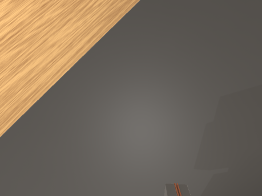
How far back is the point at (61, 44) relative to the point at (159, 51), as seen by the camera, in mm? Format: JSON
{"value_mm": 498}

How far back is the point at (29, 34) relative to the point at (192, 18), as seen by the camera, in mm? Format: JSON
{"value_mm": 363}

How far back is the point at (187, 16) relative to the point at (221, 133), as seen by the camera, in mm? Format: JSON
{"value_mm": 64}

